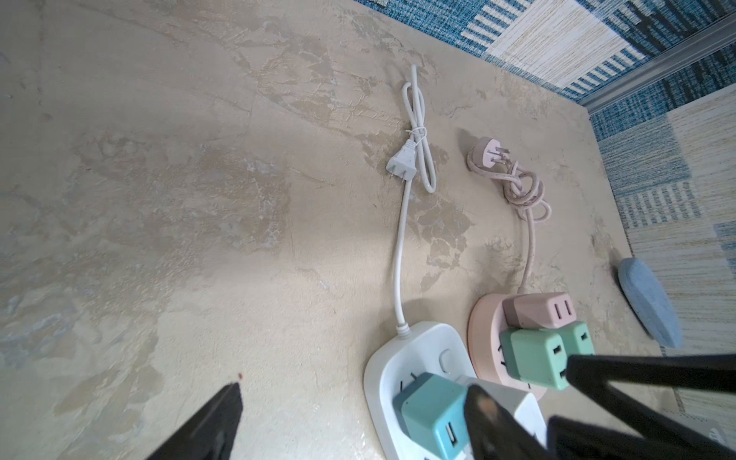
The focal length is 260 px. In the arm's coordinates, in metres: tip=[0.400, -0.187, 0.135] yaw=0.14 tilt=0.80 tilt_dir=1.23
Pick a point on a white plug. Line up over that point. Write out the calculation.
White plug: pixel (402, 163)
Where the gripper would land: (283, 325)
Offset right in the picture ≈ 0.114 m
Offset up in the picture ≈ 0.145 m
Picture right, in the arm's axes = (cos(yaw), sin(yaw)) = (cos(0.14), sin(0.14)) = (0.990, 0.140)
Picture up, in the arm's axes = (-sin(yaw), cos(yaw)) = (-0.140, 0.990)
Move = offset right · picture right + offset up · picture up = 0.114 · (0.990, 0.140) + 0.145 · (-0.140, 0.990) = (0.093, 0.160) m
Goal = tip + move = (0.400, -0.187) + (0.093, 0.160) = (0.493, -0.027) m
Distance to move = √(0.093² + 0.160²) = 0.185 m
Lined up to begin with (within 0.02 m)? 0.185 ≥ 0.02, so no
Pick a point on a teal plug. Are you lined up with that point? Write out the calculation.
Teal plug: pixel (430, 403)
Where the gripper would land: (283, 325)
Offset right in the picture ≈ 0.088 m
Offset up in the picture ≈ -0.046 m
Picture right, in the arm's axes = (cos(yaw), sin(yaw)) = (cos(0.14), sin(0.14)) = (0.990, 0.140)
Picture up, in the arm's axes = (-sin(yaw), cos(yaw)) = (-0.140, 0.990)
Move = offset right · picture right + offset up · picture up = 0.088 · (0.990, 0.140) + (-0.046) · (-0.140, 0.990) = (0.094, -0.033) m
Goal = tip + move = (0.400, -0.187) + (0.094, -0.033) = (0.494, -0.220) m
Distance to move = √(0.094² + (-0.033)²) = 0.100 m
Lined up (within 0.02 m)? 0.100 ≥ 0.02, so no
